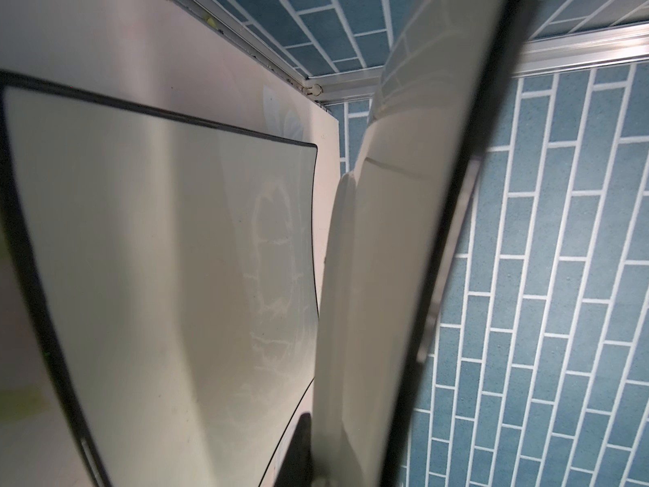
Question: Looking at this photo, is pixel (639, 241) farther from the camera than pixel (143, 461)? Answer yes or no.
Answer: Yes

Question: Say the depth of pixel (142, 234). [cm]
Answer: Around 12.1 cm

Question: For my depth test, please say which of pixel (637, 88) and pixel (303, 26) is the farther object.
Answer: Pixel (637, 88)

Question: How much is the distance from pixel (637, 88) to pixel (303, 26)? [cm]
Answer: Around 42.5 cm

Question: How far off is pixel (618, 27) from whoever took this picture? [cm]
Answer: Around 34.4 cm

